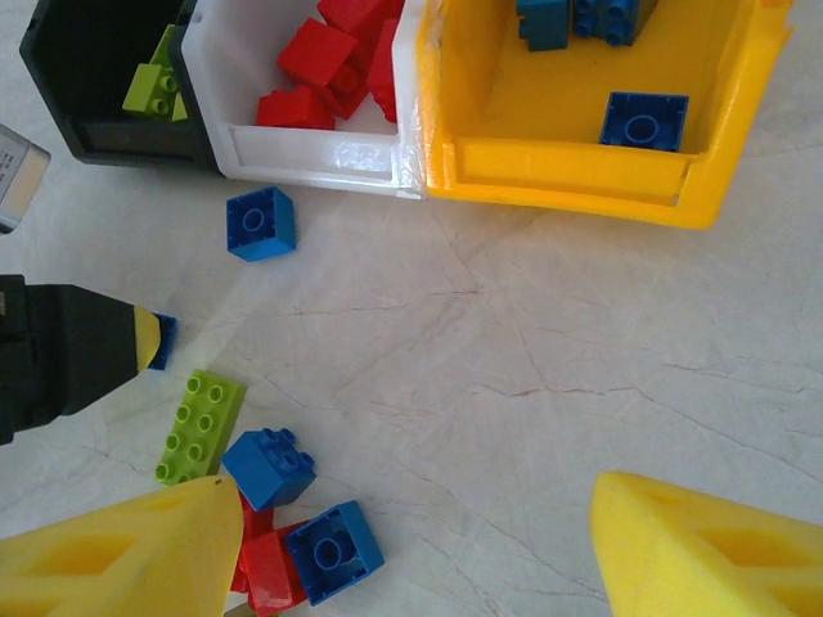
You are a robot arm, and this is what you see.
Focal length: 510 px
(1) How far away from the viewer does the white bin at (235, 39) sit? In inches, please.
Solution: 10.1 in
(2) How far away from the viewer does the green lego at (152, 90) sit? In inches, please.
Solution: 12.1 in
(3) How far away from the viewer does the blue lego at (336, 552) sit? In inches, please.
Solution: 8.9 in
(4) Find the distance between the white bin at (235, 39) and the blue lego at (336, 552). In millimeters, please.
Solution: 255 mm
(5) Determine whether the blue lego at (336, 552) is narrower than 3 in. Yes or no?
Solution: yes
